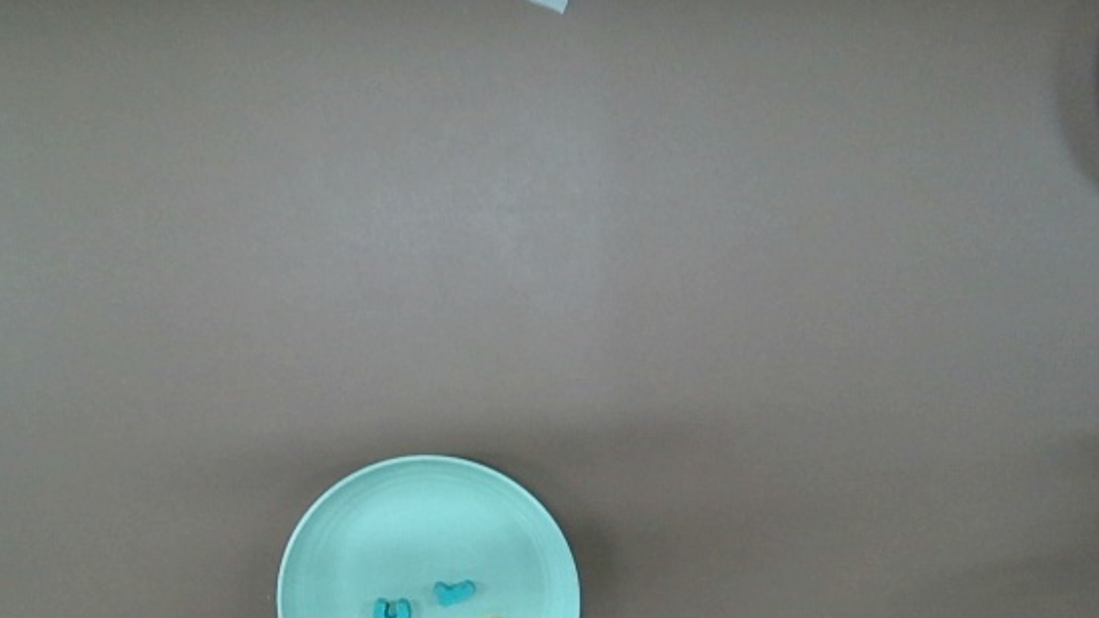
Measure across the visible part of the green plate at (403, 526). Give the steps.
Actual size ≈ 19.6 cm
Edges: (278, 600), (578, 600)
Size in pixels = 578 - 278 = 300 px
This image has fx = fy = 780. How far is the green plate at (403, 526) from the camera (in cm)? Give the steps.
Depth = focal length × actual size / size in pixels = 780 × 19.6 / 300 = 51.0 cm
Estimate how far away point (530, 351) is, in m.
0.513
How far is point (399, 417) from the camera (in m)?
0.520
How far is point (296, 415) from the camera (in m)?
0.521
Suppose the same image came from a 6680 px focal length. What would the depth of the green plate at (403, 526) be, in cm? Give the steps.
Depth = focal length × actual size / size in pixels = 6680 × 19.6 / 300 = 436.4 cm
